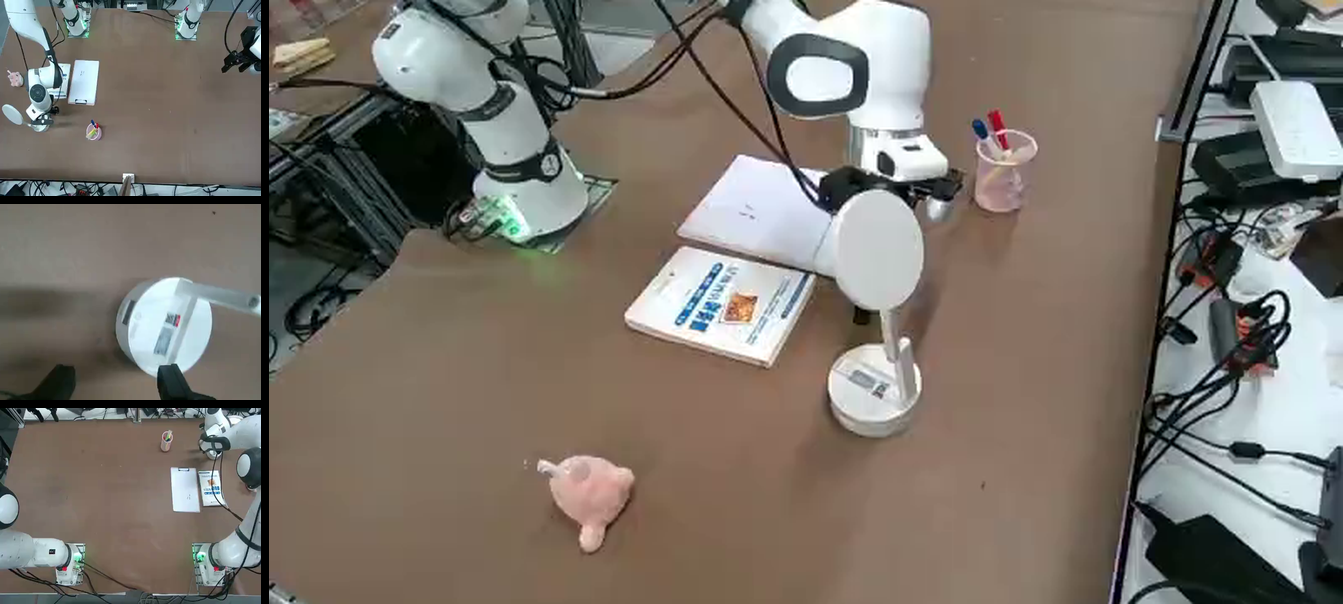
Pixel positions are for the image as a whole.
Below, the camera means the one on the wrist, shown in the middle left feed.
the spot at 215,209 camera range:
11 inches.
spatial distance the white foldable desk lamp at 164,326 to the spot at 32,376:
6 inches.
the white foldable desk lamp at 164,326 z distance from camera:
9 inches.
